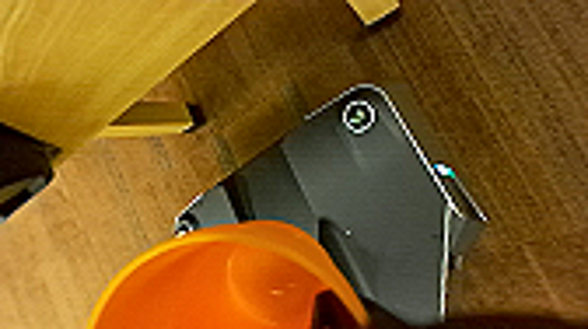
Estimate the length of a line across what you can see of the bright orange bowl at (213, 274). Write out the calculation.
Real size ≈ 8.4 cm
Opposite edges: (120, 274), (341, 274)
Size in the image = 341 − 120 = 221 px
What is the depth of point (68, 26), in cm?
16.5
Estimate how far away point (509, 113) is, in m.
0.677
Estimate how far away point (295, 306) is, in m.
0.152
